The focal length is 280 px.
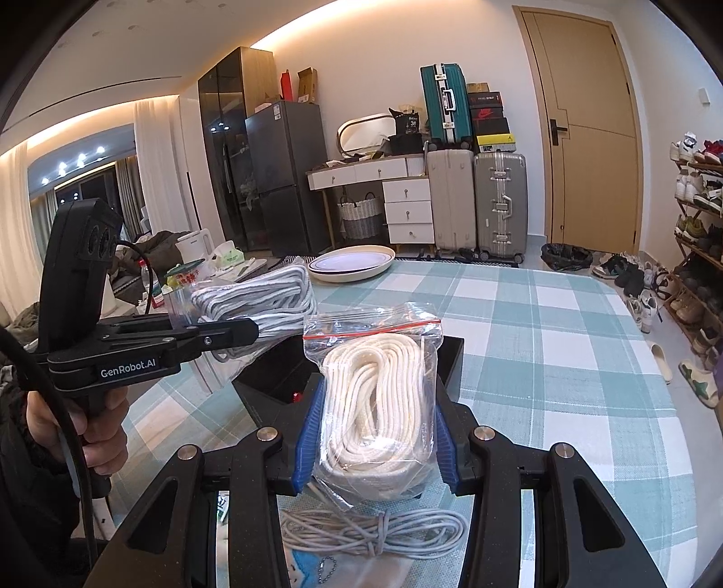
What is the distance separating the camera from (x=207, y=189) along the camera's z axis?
8.537 ft

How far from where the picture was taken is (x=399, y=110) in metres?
1.620

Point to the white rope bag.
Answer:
[380, 398]

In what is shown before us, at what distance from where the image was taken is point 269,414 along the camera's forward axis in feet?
0.697

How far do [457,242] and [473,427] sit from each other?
1907 mm

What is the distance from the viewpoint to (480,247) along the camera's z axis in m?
1.768

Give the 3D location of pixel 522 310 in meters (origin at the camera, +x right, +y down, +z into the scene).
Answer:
(0.231, -0.005, 0.393)

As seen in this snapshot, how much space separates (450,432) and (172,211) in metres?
3.950

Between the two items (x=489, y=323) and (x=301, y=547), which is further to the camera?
(x=489, y=323)

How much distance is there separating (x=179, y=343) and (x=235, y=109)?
3.049 meters

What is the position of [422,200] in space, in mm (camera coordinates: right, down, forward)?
(328, -780, 1785)

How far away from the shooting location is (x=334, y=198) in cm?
229.4

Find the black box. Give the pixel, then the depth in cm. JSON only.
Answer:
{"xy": [271, 376], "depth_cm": 26.3}

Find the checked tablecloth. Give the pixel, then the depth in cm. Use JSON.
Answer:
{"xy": [542, 344], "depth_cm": 31.3}

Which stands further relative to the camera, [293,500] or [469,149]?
[469,149]

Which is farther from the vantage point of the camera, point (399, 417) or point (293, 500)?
point (293, 500)

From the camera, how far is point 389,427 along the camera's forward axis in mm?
98

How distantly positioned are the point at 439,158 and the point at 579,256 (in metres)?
1.068

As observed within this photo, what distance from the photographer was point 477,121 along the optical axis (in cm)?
143.9

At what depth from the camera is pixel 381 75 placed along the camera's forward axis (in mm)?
1715
